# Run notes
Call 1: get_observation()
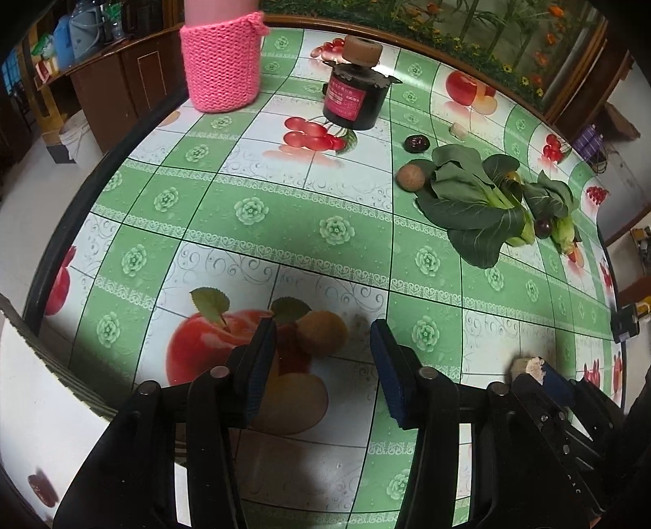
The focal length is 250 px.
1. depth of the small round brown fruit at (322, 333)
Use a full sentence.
The picture puts the small round brown fruit at (322, 333) at a depth of 12.8 cm.
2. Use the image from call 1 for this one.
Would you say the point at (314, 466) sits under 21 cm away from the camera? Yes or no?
Yes.
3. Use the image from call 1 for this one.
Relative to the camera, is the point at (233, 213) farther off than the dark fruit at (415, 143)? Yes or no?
No.
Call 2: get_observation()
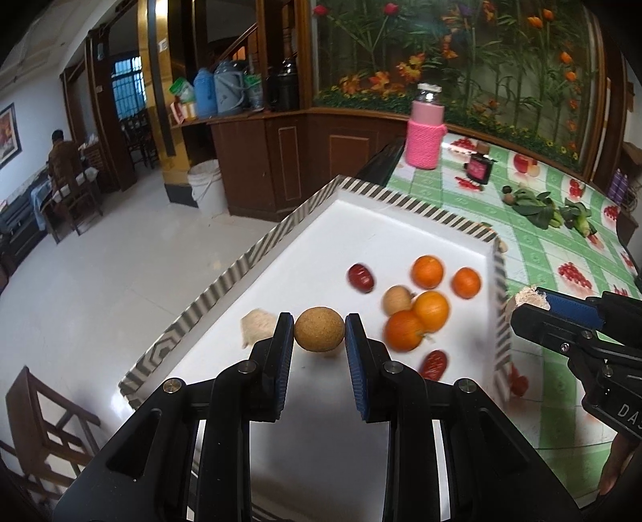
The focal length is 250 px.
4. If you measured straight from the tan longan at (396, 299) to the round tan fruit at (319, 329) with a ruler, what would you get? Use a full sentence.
The distance from the tan longan at (396, 299) to the round tan fruit at (319, 329) is 9.4 cm.
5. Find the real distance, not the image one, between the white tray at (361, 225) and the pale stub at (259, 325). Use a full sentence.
Taking depth into account, the white tray at (361, 225) and the pale stub at (259, 325) are 17.8 cm apart.
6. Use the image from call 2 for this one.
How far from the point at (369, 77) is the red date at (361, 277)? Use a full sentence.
The distance separating the red date at (361, 277) and the point at (369, 77) is roughly 130.7 cm.
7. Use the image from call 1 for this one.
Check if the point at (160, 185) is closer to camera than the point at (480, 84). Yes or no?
Yes.
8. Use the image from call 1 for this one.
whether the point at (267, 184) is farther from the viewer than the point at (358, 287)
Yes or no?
Yes.
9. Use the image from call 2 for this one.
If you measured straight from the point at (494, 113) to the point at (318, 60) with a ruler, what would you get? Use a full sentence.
In the real scene, the point at (494, 113) and the point at (318, 60) are separated by 101.6 cm, point to point.
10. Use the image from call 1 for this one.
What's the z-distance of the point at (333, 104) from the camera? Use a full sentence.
The point at (333, 104) appears at a camera distance of 20.3 cm.
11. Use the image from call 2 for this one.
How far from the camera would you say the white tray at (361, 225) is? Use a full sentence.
From the look of it, the white tray at (361, 225) is 29.0 cm from the camera.
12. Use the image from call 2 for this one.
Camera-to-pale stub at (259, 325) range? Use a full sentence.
From the look of it, the pale stub at (259, 325) is 16.7 cm from the camera.
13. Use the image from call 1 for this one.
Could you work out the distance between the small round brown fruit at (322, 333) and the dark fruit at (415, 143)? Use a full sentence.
In the real scene, the small round brown fruit at (322, 333) and the dark fruit at (415, 143) are separated by 19.2 cm, point to point.
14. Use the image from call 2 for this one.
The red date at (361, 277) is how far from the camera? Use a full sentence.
The red date at (361, 277) appears at a camera distance of 21.1 cm.
